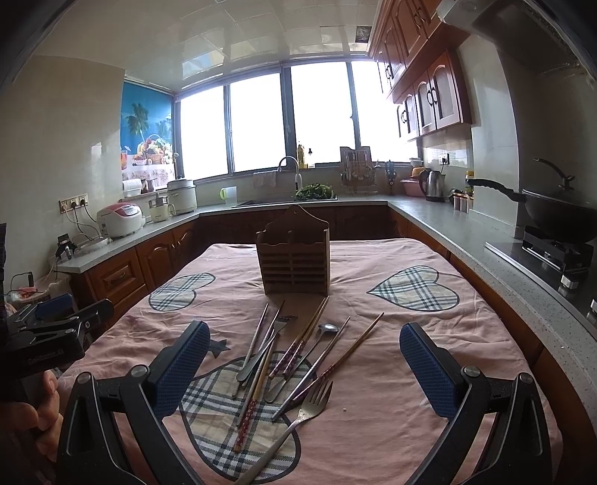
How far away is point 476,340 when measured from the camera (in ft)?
0.874

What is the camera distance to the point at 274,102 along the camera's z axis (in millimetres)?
1964

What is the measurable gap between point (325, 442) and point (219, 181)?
92.30 inches

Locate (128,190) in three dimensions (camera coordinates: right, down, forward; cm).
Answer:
(-144.2, -54.2, 142.7)

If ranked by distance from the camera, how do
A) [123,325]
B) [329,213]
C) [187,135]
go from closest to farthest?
1. [123,325]
2. [329,213]
3. [187,135]

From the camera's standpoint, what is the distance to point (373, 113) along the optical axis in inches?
74.00

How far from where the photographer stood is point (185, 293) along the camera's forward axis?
50.4cm

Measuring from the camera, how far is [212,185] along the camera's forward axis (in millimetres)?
2163

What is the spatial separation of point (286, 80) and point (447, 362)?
256.3 centimetres

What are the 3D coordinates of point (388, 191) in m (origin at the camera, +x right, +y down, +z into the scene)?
(0.706, -0.537, 1.765)

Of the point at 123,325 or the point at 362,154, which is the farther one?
the point at 362,154

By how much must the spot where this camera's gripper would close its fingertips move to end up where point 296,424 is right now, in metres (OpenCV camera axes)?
(-0.009, 0.149, 0.075)

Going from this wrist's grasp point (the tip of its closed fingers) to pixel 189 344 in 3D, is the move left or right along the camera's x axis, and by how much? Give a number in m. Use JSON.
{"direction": "left", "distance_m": 0.050}

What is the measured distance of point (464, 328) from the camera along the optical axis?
306 mm

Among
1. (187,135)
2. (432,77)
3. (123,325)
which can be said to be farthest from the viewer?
(187,135)

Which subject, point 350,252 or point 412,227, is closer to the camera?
point 350,252

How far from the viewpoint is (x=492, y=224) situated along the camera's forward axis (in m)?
0.692

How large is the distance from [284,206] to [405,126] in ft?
3.901

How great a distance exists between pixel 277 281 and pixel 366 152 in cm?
159.9

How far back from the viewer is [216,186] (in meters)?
2.155

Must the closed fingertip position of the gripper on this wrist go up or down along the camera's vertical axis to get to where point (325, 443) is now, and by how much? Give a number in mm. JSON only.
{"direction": "down", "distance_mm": 156}

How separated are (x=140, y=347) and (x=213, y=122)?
252.1 cm

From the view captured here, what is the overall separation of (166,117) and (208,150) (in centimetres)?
69.3

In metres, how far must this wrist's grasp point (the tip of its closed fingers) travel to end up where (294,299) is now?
0.345

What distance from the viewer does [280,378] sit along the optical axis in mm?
272

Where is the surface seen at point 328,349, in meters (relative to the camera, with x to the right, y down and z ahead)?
(0.037, 0.137, 0.315)
